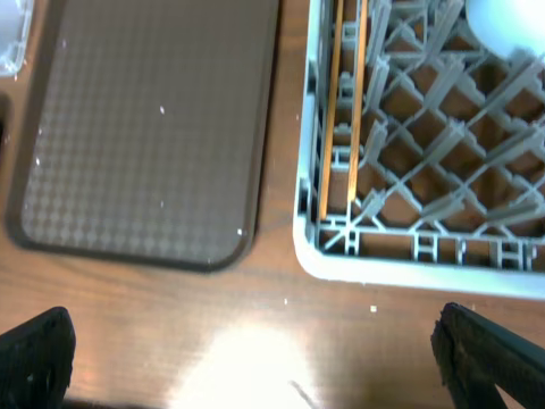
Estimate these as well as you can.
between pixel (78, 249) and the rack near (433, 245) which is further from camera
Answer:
pixel (78, 249)
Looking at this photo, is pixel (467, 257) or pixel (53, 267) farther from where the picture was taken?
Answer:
pixel (53, 267)
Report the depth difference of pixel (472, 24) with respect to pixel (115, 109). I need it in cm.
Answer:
roughly -9.4 cm
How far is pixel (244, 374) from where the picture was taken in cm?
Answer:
roughly 34.9 cm
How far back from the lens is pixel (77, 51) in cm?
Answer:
roughly 44.2 cm
